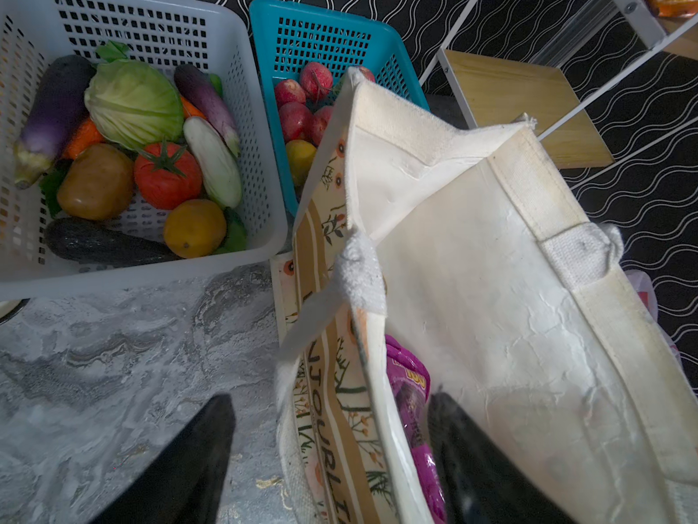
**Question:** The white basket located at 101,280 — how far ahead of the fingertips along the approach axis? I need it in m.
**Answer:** About 0.149m.

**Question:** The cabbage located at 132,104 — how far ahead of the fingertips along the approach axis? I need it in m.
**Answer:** About 0.299m.

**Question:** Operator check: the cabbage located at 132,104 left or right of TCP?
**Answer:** Left.

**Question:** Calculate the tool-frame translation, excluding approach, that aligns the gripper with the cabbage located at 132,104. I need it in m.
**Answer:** 0.218m to the left; 0.071m up.

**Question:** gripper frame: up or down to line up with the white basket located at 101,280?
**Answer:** Down.

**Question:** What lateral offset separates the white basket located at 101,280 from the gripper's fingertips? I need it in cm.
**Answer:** 19.2cm to the left.

